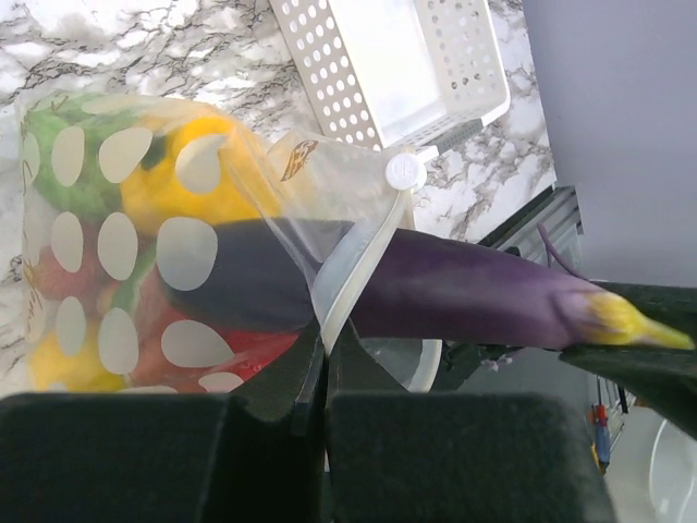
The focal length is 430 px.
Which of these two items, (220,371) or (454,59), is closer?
(220,371)

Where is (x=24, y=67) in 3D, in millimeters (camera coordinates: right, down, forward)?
(-211, -128, 271)

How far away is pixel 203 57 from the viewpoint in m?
0.34

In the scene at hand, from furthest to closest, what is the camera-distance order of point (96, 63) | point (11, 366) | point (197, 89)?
1. point (197, 89)
2. point (96, 63)
3. point (11, 366)

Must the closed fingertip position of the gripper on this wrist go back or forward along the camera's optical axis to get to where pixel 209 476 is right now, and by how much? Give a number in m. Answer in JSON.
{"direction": "back", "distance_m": 0.117}

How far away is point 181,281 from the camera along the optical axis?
0.580 feet

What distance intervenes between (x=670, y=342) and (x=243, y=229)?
0.16 m

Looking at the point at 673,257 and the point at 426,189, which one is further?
the point at 673,257

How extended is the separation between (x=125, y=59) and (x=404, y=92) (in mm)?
289

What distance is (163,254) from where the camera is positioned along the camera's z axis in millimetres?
179

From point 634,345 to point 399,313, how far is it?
0.280 ft

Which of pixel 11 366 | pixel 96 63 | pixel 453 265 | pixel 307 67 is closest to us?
pixel 453 265

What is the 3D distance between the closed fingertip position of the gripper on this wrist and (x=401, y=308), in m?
0.03

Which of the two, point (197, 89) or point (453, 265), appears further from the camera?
point (197, 89)

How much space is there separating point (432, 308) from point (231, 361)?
0.291ft

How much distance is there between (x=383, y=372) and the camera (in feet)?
0.30

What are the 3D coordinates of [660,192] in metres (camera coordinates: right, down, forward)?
(0.476, -0.115, 0.651)

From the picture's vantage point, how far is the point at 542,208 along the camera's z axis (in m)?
0.69

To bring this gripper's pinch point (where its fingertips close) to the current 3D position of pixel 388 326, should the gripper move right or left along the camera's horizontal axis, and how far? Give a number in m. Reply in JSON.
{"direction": "right", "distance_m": 0.020}

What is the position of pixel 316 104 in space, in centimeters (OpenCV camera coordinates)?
(-3.3, -15.2, 39.8)

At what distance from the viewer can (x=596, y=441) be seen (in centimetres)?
84.5

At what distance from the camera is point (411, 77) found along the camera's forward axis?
0.49m

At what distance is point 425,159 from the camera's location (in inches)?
15.30

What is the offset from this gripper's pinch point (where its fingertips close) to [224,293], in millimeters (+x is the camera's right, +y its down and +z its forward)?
(-46, -8, 26)

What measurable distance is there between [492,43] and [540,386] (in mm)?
536

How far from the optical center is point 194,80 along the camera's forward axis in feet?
1.11

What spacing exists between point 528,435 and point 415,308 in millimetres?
124
